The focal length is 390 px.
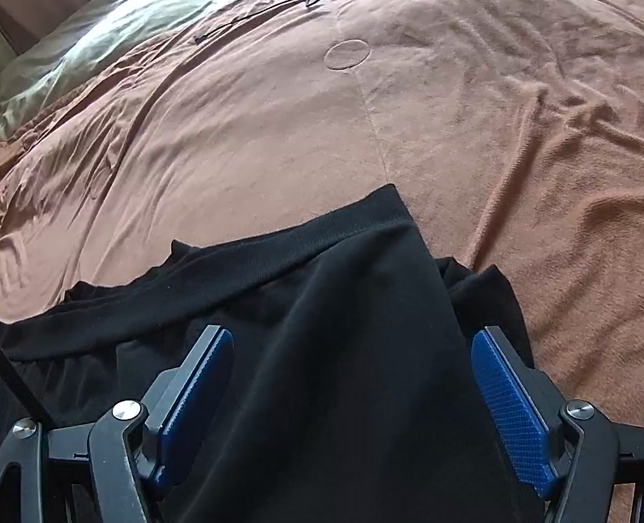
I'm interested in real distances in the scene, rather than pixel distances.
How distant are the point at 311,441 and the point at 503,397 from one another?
0.13 meters

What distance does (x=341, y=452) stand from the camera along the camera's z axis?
187 mm

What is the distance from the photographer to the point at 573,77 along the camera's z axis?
0.964 ft

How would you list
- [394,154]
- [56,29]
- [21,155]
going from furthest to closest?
[56,29] → [21,155] → [394,154]

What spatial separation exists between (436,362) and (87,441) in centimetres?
16.4

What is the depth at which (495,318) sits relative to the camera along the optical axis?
20.4cm

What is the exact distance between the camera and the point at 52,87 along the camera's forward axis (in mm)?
768

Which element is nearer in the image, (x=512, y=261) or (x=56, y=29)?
(x=512, y=261)

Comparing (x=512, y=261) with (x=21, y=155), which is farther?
(x=21, y=155)

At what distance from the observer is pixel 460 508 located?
0.500 ft

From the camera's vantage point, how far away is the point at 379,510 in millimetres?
163

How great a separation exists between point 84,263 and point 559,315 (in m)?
0.50

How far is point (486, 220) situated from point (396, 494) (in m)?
0.18

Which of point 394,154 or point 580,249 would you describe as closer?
point 580,249

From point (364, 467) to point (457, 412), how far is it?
0.172ft

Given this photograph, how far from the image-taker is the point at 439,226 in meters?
0.27

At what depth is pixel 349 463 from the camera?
7.17 inches

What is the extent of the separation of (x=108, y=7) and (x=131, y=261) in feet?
3.55

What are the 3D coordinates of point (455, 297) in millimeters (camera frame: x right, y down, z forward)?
(73, 20, 213)

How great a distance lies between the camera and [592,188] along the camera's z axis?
0.780 feet

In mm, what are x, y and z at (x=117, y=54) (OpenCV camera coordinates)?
(-486, -460, 756)

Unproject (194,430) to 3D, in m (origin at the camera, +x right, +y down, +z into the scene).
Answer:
(-0.032, 0.041, 0.090)

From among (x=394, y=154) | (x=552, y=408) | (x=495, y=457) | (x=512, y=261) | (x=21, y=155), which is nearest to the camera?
(x=552, y=408)
